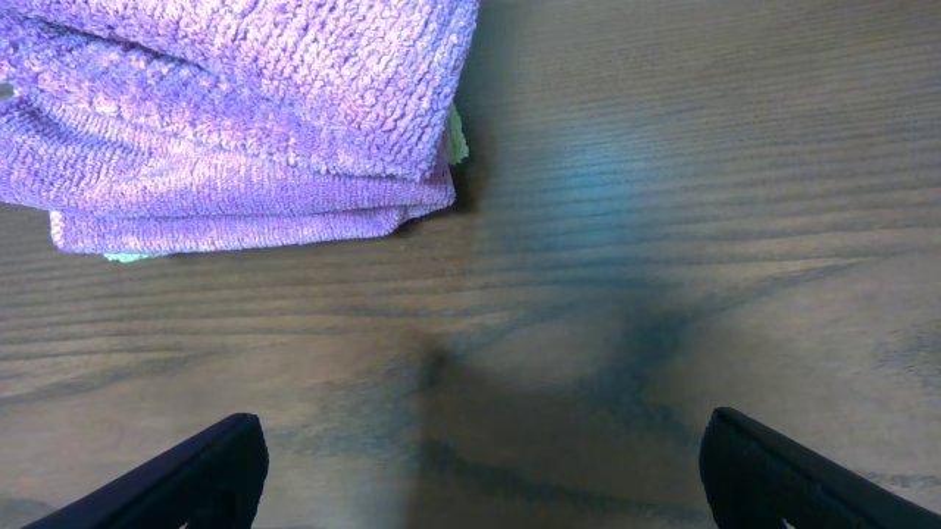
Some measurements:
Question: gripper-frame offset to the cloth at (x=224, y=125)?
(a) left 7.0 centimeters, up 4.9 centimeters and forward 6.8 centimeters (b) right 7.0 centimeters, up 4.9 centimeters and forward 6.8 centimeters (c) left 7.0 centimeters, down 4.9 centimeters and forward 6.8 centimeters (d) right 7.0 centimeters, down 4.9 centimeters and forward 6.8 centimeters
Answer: a

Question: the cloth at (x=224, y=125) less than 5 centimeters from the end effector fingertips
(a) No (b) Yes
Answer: a

